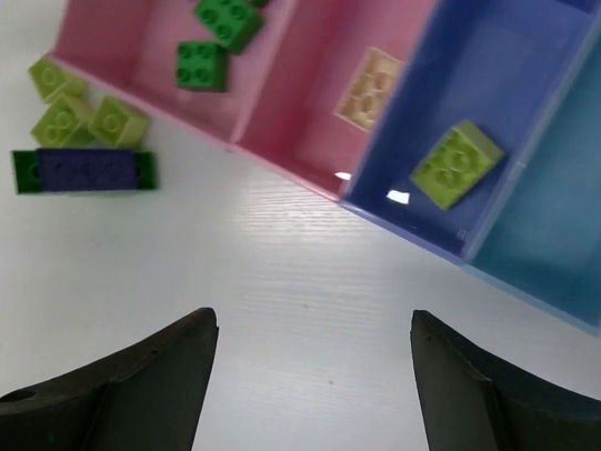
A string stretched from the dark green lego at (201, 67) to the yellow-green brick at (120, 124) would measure 0.084 m.
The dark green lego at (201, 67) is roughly 0.036 m across.
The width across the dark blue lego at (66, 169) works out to 0.031 m.
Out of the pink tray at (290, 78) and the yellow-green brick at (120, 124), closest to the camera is the pink tray.
